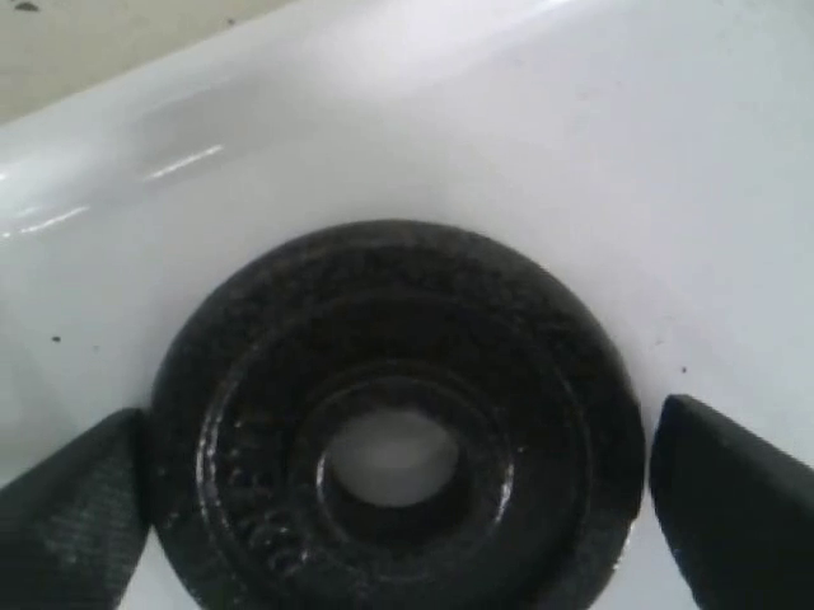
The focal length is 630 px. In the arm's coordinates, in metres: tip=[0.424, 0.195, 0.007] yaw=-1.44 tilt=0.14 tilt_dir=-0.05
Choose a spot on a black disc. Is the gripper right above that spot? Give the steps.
Black disc: pixel (358, 320)
Where the gripper would land: (402, 445)
Gap right in the picture: about -0.008 m
Gap up in the picture: about 0.028 m
Picture right, in the arm's axes = (cos(yaw), sin(yaw)) = (cos(-1.44), sin(-1.44)) = (0.130, -0.991)
Picture up, in the arm's axes = (-sin(yaw), cos(yaw)) = (0.991, 0.130)
Move = gap right * picture right + gap up * picture up = -0.008 * (0.130, -0.991) + 0.028 * (0.991, 0.130) = (0.027, 0.012) m
Target = tip + move = (0.424, 0.195) + (0.027, 0.012) = (0.451, 0.207) m
Length of the move = sqrt(0.027^2 + 0.012^2) = 0.030 m
Lined up (within 0.02 m)? 0.030 >= 0.02, so no
